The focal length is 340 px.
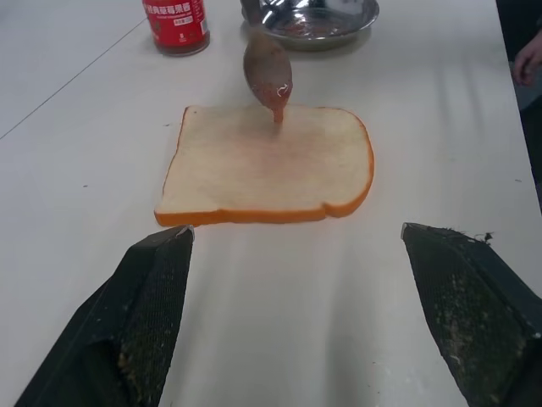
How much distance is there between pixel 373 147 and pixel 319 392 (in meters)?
0.175

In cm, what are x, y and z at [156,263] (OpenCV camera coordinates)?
(-2.5, 1.2, 7.2)

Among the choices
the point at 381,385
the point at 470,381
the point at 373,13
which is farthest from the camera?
the point at 373,13

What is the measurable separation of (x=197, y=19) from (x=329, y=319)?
1.010 feet

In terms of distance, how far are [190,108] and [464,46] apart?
290 millimetres

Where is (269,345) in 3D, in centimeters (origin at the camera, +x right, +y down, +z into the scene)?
(-0.1, 6.9, 16.7)

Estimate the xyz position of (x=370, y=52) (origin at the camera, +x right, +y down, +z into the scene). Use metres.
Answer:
(0.101, -0.158, 0.344)

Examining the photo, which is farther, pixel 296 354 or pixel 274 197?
pixel 274 197

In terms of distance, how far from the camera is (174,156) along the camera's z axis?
24.2 cm

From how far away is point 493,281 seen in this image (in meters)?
0.064

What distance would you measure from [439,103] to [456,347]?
0.872 feet

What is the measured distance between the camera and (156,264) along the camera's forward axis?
0.072 meters

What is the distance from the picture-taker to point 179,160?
0.782ft

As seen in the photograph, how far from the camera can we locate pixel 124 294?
0.210 feet

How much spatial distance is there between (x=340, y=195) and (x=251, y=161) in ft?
0.216

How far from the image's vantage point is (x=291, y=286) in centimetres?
18.8

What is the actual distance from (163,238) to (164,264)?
10 mm

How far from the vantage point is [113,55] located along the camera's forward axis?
0.355 m

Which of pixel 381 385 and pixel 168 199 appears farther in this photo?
pixel 168 199

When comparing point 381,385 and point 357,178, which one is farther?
point 357,178

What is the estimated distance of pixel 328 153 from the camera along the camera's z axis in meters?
0.237

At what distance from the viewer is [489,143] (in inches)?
9.97

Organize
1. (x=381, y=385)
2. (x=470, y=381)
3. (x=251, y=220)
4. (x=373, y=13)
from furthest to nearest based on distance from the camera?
1. (x=373, y=13)
2. (x=251, y=220)
3. (x=381, y=385)
4. (x=470, y=381)
